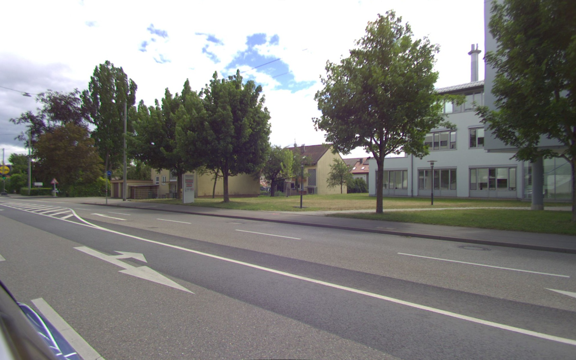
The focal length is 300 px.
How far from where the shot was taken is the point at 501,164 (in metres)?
27.6

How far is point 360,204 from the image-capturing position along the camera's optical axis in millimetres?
21761

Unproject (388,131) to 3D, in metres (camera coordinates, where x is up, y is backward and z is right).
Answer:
(2.29, -14.75, 5.16)

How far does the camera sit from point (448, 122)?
15.3m

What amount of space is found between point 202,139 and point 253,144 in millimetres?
3651

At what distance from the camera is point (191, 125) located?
70.2ft

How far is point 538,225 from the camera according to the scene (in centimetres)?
1051

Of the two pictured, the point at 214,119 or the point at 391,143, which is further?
the point at 214,119

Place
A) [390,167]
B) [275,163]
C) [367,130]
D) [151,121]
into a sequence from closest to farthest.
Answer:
1. [367,130]
2. [151,121]
3. [390,167]
4. [275,163]

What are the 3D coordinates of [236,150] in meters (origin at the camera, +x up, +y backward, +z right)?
(2.37, -25.72, -4.04)

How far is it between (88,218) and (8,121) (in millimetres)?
60452

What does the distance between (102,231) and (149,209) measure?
12549mm

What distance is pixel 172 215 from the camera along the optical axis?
17.5 meters

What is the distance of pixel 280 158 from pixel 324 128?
26657 millimetres

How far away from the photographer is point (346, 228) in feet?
38.5

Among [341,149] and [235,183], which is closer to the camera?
[341,149]

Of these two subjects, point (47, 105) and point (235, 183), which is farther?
point (47, 105)

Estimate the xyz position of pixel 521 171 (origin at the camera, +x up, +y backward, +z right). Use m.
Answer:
(0.67, -26.70, 21.21)

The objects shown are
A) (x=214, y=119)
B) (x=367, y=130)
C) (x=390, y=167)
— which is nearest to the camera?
(x=367, y=130)

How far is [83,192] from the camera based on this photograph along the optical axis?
148 ft

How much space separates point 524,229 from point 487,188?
21.4 meters

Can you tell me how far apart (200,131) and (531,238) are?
18790 millimetres

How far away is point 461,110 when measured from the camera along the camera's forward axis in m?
29.9
